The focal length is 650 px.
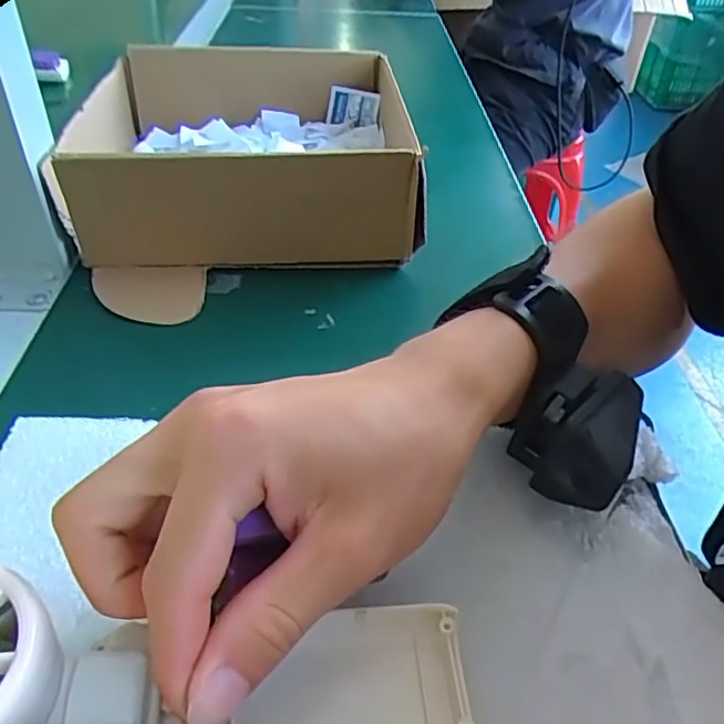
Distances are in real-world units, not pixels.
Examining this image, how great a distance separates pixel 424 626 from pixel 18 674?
0.361 ft

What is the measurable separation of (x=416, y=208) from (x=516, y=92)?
99.6 centimetres

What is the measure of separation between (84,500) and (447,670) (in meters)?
0.114

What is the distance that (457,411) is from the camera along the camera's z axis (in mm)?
197

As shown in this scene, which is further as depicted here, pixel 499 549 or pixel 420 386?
pixel 499 549

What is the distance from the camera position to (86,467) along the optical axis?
263 mm

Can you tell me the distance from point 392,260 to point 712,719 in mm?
282

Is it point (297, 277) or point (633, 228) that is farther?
point (297, 277)

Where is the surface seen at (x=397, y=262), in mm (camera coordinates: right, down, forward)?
(22, -62, 404)

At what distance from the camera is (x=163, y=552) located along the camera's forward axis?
0.159m

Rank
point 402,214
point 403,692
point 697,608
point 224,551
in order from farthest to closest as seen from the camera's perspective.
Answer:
point 402,214 > point 697,608 > point 403,692 > point 224,551

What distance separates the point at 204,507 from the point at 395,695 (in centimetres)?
8.3

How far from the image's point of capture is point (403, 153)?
35.9cm

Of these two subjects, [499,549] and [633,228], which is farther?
[633,228]

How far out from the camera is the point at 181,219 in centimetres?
36.9

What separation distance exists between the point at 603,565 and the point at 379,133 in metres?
0.370

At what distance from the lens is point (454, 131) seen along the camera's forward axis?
0.578 meters

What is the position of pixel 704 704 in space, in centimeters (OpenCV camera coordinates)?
(10.7, 10.7, 20.2)

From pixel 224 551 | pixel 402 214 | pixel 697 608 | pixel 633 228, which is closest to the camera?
pixel 224 551

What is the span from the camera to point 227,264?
15.52 inches

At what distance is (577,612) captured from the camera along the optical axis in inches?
8.86

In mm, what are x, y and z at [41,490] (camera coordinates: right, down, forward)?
(-126, 51, 254)

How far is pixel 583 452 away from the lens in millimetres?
231
